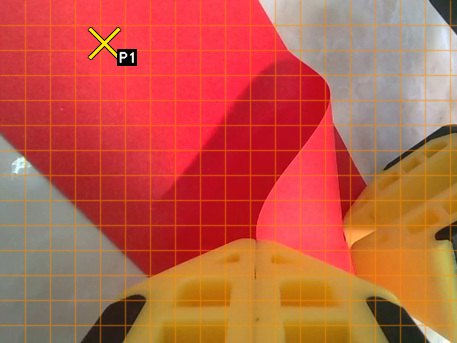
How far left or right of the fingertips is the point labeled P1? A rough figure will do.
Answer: Left 4 centimetres
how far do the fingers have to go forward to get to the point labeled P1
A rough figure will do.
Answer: ~3 centimetres
